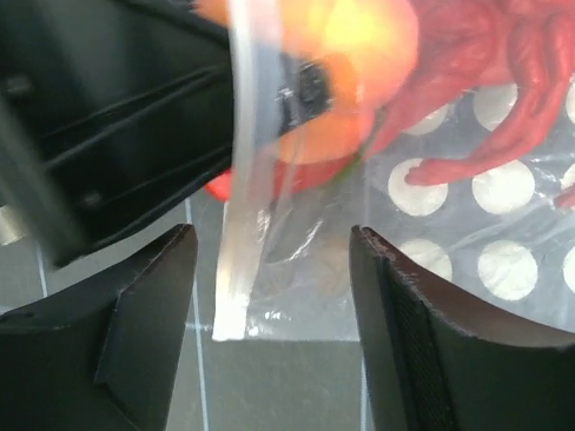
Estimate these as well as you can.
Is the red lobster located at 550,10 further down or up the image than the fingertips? In the image, the red lobster located at 550,10 appears further up.
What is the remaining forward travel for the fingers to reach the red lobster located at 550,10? Looks like 11 cm.
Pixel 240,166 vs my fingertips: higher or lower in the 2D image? In the 2D image, pixel 240,166 appears higher than the fingertips.
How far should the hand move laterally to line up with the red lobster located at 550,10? Roughly 13 cm right.
